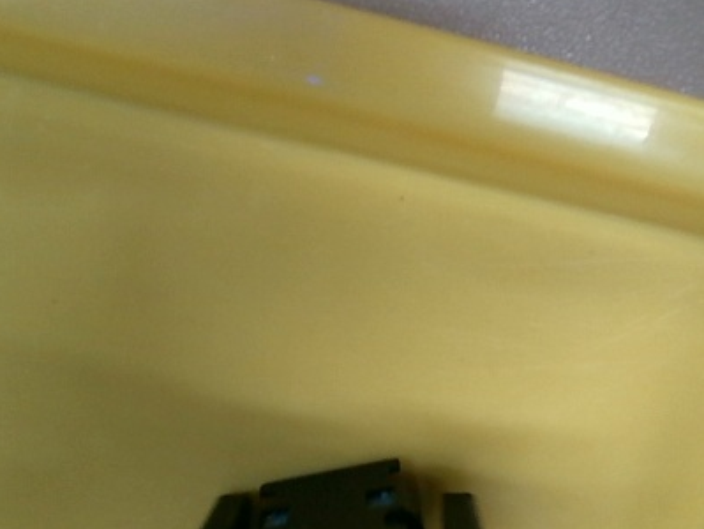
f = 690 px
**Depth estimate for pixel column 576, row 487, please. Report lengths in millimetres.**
I'd estimate 154 mm.

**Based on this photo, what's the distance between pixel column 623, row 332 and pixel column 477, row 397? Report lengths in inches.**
Around 1.4 in.

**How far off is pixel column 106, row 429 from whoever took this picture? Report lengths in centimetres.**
14.9 cm from the camera.

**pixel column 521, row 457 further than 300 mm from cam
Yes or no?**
no

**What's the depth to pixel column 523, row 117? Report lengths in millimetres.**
Around 106 mm.

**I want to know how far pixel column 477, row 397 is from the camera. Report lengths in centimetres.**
The depth is 14.7 cm.

